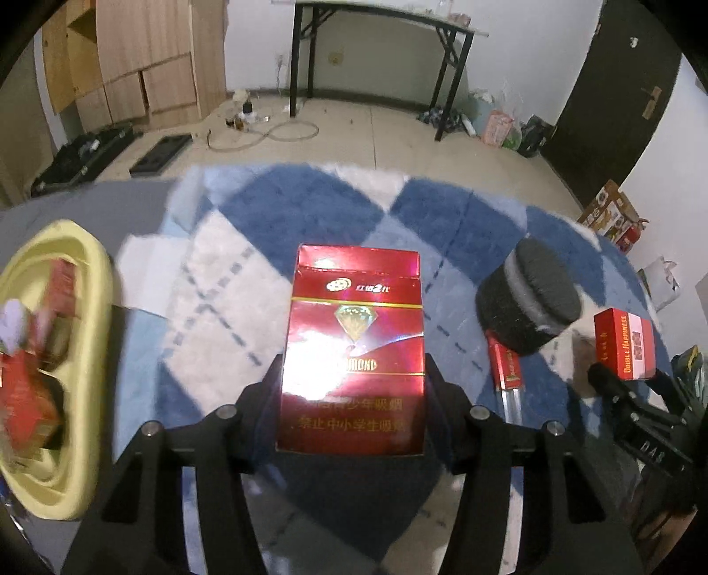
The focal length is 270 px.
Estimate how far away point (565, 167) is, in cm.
132.2
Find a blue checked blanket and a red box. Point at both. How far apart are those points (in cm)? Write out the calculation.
Blue checked blanket: pixel (323, 514), depth ≈ 11.7 cm
Red box: pixel (355, 356), depth ≈ 9.9 cm
Difference in the image plane ≈ 10.3 cm
Depth difference = 11.7 - 9.9 = 1.8 cm
Total distance = √(difference in the image plane² + depth difference²) = √(10.3² + 1.8²) = 10.5 cm
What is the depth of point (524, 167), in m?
1.34
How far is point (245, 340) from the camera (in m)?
0.16
